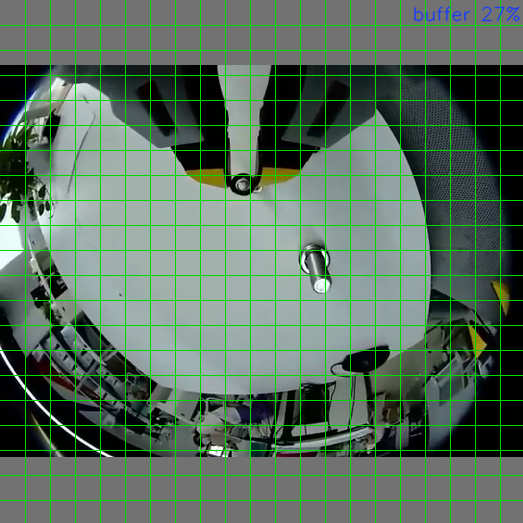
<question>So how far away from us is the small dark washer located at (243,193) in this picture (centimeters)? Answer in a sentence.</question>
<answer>The small dark washer located at (243,193) sits about 12.6 cm away.</answer>
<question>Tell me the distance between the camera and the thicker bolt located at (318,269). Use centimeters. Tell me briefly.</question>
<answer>Somewhere near 15.1 cm.</answer>
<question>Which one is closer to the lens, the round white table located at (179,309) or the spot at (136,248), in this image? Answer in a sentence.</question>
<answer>The spot at (136,248) is closest.</answer>
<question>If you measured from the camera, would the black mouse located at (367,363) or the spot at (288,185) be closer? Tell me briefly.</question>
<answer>Going with the spot at (288,185).</answer>
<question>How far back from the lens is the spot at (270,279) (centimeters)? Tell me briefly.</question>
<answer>About 22.6 cm.</answer>
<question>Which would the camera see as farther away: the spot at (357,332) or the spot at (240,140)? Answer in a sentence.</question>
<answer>The spot at (357,332) is further.</answer>
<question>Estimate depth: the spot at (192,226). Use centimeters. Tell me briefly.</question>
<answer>Around 21.3 cm.</answer>
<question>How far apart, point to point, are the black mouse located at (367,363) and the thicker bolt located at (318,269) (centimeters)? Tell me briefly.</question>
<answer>Somewhere around 27.5 cm.</answer>
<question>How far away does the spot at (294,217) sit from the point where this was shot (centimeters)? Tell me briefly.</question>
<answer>About 18.3 cm.</answer>
